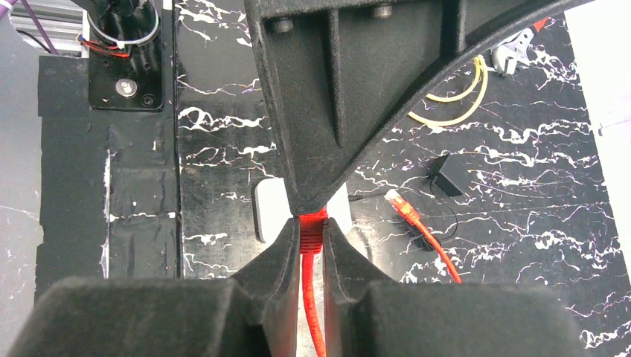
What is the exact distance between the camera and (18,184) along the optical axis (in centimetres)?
29.6

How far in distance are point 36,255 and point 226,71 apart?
0.863 feet

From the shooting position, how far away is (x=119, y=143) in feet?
1.086

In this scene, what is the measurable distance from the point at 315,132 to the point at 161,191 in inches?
10.84

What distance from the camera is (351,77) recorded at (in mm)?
107

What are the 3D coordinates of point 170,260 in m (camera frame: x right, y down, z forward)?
(-0.148, 0.080, 0.328)

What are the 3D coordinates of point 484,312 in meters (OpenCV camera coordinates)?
(0.017, 0.013, 0.032)

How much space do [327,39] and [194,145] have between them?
0.959ft

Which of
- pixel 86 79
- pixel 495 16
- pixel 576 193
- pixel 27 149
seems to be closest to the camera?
pixel 495 16

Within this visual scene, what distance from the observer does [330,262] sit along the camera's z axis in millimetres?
92

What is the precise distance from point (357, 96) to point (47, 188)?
332 mm

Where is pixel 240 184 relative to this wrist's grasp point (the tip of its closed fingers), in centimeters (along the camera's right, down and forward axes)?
(-7.7, -1.4, 21.3)

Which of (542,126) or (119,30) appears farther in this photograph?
(542,126)

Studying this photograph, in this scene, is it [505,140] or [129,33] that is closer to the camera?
[129,33]

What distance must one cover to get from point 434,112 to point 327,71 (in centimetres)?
40.9

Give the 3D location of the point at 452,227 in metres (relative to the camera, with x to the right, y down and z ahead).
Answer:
(0.188, 0.063, 0.445)

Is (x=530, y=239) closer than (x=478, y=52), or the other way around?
(x=478, y=52)

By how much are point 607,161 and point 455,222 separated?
0.374 metres

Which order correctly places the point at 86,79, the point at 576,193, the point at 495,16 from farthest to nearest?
1. the point at 576,193
2. the point at 86,79
3. the point at 495,16

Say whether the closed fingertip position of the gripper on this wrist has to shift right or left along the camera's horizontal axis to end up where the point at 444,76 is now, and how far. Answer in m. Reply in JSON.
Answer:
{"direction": "right", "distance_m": 0.049}

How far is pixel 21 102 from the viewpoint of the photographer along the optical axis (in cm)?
30.8

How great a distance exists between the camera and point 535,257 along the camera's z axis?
485mm

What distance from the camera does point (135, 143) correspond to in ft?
1.104

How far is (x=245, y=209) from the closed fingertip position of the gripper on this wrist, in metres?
0.222

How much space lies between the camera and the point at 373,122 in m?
0.116

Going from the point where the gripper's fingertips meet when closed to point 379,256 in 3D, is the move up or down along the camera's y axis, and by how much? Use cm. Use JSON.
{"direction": "down", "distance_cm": 7.6}

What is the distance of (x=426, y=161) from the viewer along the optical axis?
45.1 centimetres
